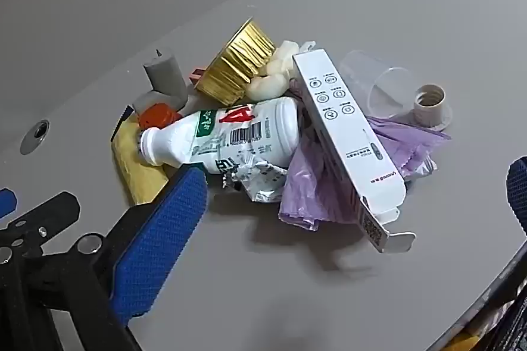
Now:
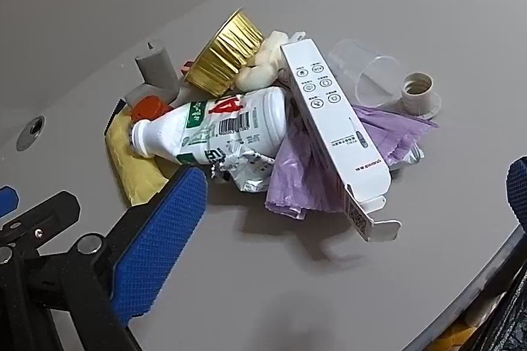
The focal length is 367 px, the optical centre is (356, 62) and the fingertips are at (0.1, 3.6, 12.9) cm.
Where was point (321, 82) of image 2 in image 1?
[334, 93]
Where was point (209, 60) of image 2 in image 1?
[220, 69]
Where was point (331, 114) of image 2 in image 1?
[345, 125]
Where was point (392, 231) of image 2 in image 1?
[406, 243]
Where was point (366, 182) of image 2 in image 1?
[381, 194]
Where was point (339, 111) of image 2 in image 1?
[353, 123]
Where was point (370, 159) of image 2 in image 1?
[385, 171]
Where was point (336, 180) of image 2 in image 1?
[350, 191]
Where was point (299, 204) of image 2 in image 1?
[312, 215]
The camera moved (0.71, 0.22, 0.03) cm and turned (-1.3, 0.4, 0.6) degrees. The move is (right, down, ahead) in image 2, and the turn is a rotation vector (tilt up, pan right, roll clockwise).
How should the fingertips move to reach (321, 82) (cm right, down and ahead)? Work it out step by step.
In image 1: (334, 93)
Lens distortion: small
Without the rotation = (334, 93) rotated by (1.3, -0.4, -0.6) degrees = (332, 85)
Parallax in x = 332 - 321 = 11 px
Pixels from centre = 332 - 356 = -24 px
Depth = (focal length * move right - pixels from centre * move ahead) / parallax = (367 * 0.71 - (-24) * 0.03) / 11 = (260.57 - (-0.72)) / 11 = 261.29 / 11 = 23.8 cm
Right of the camera = (x - centre x) * depth / focal length = (321 - 356) * 23.8 / 367 = -2.3 cm
Down from the camera = (y - centre y) * depth / focal length = (82 - 62) * 23.8 / 367 = 1.3 cm
Offset = (right, down, depth) - fingertips = (-2.3, 1.3, 23.8) - (0.1, 3.6, 12.9) = (-2.4, -2.3, 10.9) cm
Between the fingers? no
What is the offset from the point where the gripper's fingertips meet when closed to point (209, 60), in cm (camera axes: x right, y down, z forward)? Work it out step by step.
In image 1: (220, 69)
Lens distortion: small
Without the rotation = (220, 69) rotated by (1.3, -0.4, -0.6) degrees = (217, 62)
Parallax in x = 217 - 209 = 8 px, too small to triangulate
Estimated depth ~ 26.9 cm
Right of the camera ~ -11.4 cm
Down from the camera ~ -0.1 cm
Offset = (right, down, depth) - fingertips = (-11.4, -0.1, 26.9) - (0.1, 3.6, 12.9) = (-11.5, -3.7, 14.0) cm
Between the fingers? no
